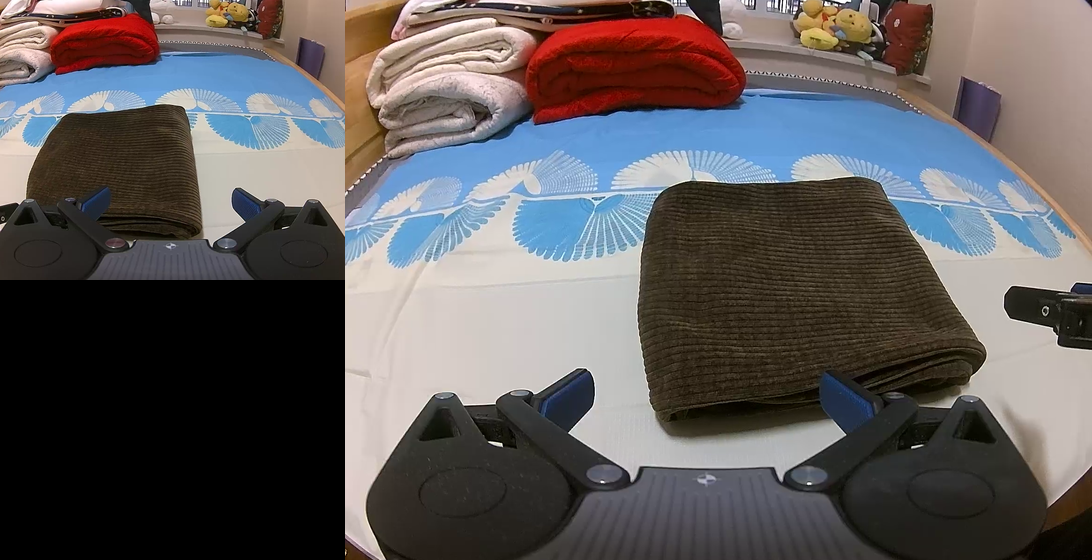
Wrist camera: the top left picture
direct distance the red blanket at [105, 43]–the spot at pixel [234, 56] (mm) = 743
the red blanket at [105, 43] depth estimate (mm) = 779
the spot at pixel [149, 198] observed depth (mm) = 275
